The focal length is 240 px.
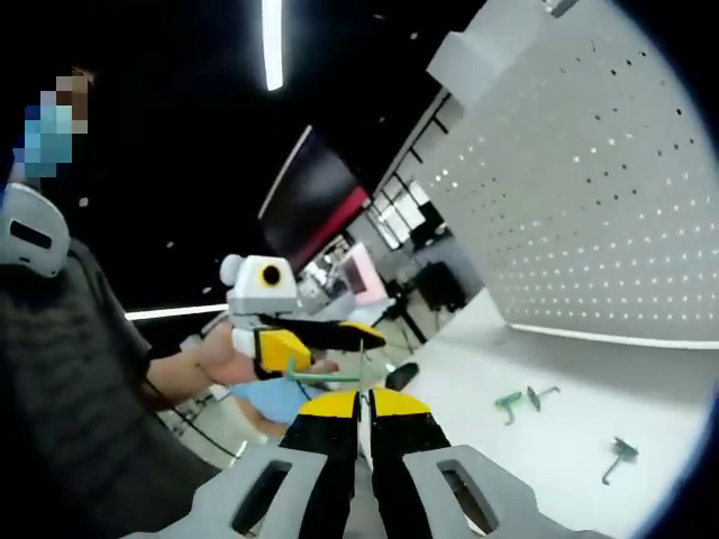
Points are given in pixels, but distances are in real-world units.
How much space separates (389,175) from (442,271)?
3550 millimetres

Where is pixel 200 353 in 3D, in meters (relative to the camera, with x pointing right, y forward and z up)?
(-0.198, 0.229, -0.091)

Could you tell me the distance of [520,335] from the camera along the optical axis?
1.261ft

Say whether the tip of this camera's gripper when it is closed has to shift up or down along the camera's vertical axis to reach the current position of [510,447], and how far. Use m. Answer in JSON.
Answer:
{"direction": "down", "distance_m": 0.158}

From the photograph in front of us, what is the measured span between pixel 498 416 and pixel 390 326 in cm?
281.3

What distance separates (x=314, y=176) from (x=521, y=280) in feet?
2.241

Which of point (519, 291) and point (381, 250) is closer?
point (519, 291)

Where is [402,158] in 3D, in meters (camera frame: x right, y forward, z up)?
(0.823, 4.575, 2.544)

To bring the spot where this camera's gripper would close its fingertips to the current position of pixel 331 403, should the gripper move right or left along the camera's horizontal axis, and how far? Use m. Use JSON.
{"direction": "left", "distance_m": 0.025}

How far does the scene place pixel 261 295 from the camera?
0.767 ft

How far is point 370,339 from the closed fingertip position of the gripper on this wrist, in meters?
0.108

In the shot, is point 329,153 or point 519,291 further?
point 329,153

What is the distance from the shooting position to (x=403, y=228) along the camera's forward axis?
555.0 centimetres

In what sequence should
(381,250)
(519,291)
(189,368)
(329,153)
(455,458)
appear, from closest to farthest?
(455,458)
(189,368)
(519,291)
(329,153)
(381,250)

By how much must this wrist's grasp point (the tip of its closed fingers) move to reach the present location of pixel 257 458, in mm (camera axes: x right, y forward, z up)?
(-41, -80, 4)

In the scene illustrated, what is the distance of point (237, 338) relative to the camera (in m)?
0.215

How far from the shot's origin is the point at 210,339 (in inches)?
8.98

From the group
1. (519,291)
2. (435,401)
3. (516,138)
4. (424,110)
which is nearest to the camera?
(516,138)

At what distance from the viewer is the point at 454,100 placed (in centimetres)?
268.7

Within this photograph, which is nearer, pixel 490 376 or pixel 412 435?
pixel 412 435

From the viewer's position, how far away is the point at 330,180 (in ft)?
2.324

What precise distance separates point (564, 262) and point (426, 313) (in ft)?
9.677

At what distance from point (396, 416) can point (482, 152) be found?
0.315 metres

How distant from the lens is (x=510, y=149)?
0.704ft

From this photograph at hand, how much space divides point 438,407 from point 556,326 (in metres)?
0.256

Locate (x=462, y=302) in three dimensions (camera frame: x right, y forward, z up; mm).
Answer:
(1120, 2550, -278)

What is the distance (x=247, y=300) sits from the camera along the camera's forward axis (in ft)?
0.733
